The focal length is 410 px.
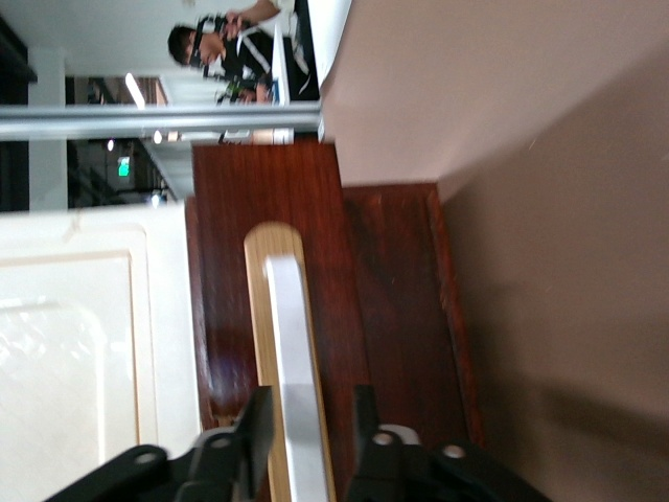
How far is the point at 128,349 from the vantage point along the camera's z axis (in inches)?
11.13

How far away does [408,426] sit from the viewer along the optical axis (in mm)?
305

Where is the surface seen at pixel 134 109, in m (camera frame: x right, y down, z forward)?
(-0.380, -0.276, 0.753)

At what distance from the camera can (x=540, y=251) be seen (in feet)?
0.73

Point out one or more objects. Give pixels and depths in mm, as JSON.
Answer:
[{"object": "white handle", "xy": [292, 345], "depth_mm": 173}]

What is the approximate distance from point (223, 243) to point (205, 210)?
0.75 inches

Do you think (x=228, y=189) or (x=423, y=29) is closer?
(x=228, y=189)

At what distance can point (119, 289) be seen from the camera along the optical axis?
0.29 metres

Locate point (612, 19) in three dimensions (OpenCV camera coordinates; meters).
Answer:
(0.113, -0.098, 0.167)

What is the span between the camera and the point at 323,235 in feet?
0.70

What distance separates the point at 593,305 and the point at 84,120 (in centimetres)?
83.6

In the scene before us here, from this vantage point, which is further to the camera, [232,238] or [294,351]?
[232,238]

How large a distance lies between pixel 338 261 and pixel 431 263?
14.0 cm

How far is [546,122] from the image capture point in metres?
0.21

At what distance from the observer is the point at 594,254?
0.19 m

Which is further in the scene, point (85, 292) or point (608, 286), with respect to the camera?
point (85, 292)

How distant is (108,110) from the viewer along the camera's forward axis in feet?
2.43

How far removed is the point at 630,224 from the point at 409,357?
7.28 inches
